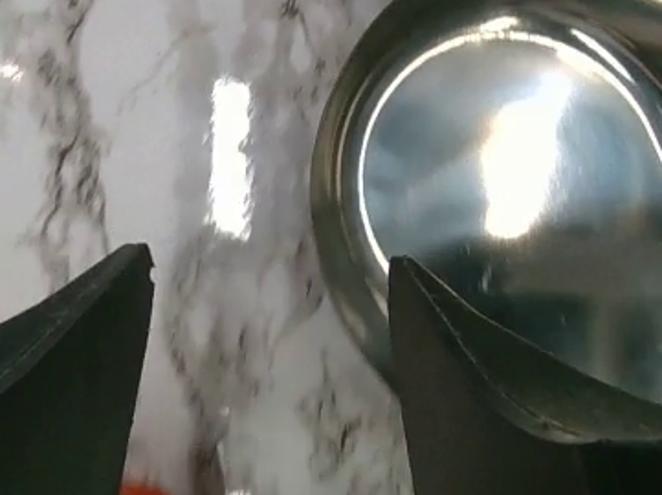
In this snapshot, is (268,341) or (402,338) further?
(268,341)

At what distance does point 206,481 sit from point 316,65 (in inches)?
4.90

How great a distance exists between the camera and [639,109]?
0.16 m

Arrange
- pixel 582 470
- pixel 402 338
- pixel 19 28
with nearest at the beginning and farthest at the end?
pixel 582 470, pixel 402 338, pixel 19 28

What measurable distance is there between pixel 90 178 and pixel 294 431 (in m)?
0.10

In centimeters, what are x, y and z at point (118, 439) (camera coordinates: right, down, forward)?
(-3.8, 3.4, 13.0)

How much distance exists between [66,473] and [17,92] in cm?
14.5

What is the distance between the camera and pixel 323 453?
0.21 metres

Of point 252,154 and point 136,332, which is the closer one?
point 136,332

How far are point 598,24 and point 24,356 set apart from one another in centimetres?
13.4

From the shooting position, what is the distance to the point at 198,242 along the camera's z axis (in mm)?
209

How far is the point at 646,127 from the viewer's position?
161 mm

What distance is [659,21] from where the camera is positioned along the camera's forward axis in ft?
0.51

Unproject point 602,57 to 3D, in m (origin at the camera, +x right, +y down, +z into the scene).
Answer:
(0.060, -0.042, 0.159)

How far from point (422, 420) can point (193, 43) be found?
0.462ft

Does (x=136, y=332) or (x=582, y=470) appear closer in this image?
(x=582, y=470)

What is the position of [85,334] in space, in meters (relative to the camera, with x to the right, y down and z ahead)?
(-0.037, 0.013, 0.107)

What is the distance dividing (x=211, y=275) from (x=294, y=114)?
53 mm

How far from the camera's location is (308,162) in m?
0.21

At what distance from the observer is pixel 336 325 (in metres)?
0.21

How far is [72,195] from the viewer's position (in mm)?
209

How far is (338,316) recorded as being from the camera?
0.21 m

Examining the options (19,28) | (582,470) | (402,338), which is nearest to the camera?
(582,470)
